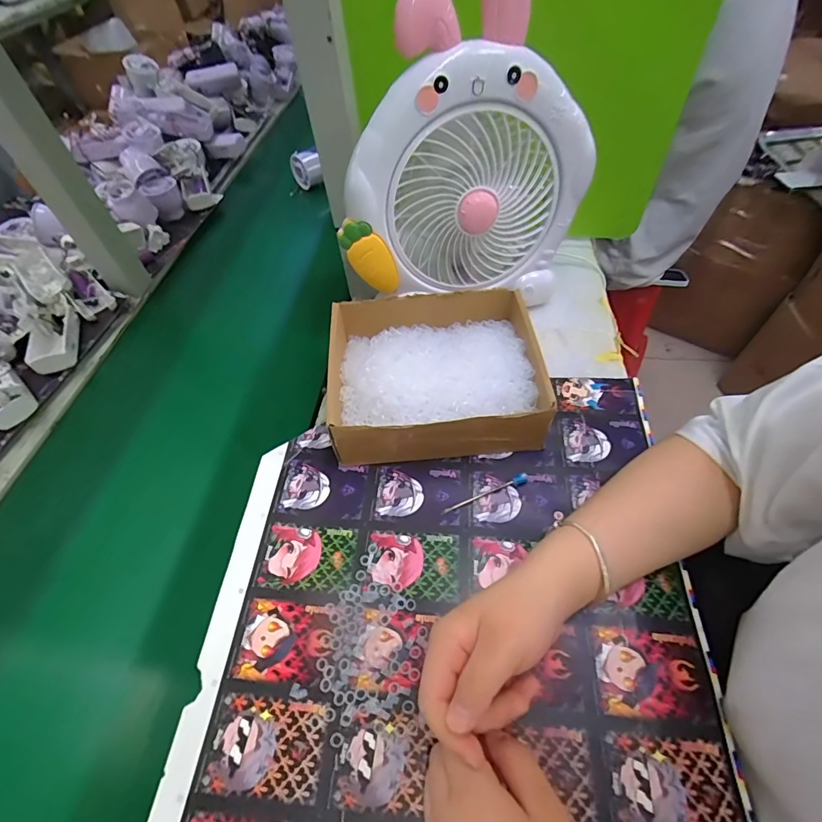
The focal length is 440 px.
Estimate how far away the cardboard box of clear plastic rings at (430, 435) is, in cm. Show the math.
Opposite edges: (325, 396), (556, 396)
Actual span across the view ≈ 24.5 cm
Span in the image = 556 − 325 = 231 px
Distance from the camera = focal length × actual span ÷ span in the image = 440 × 24.5 ÷ 231 = 46.7 cm
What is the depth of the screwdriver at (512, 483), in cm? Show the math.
Opposite edges: (445, 513), (527, 475)
Actual span across the view ≈ 8.5 cm
Span in the image = √((527 − 445)² + (513 − 475)²) = 90 px
Distance from the camera = focal length × actual span ÷ span in the image = 440 × 8.5 ÷ 90 = 41.6 cm
